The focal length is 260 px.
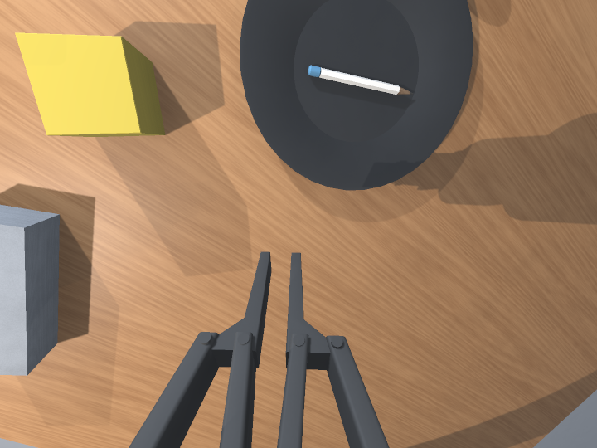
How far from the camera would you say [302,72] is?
215 mm

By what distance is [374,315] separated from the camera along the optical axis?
1.023 ft

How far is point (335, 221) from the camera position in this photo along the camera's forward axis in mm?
265

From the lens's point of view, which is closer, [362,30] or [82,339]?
[362,30]

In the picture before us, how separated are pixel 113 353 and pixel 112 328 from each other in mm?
29

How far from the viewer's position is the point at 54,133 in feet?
0.510

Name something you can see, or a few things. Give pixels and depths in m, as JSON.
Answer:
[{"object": "pencil", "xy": [356, 80], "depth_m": 0.218}, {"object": "cube", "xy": [91, 85], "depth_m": 0.152}, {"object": "plate", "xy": [347, 115], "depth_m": 0.232}, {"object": "block", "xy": [27, 288], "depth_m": 0.196}]

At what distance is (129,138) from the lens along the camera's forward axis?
0.209 meters

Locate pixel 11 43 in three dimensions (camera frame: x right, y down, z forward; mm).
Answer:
(-199, -125, 179)

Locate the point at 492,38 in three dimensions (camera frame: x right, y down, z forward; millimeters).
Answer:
(180, -172, 240)

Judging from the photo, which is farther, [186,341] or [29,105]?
[186,341]

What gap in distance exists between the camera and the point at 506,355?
1.251 feet

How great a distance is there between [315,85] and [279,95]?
3.4cm

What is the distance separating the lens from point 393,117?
241mm

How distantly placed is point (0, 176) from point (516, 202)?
1.627ft

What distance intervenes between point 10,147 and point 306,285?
0.897 feet

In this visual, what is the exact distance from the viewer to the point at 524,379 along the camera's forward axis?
40.7 centimetres

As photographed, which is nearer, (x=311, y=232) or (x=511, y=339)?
(x=311, y=232)
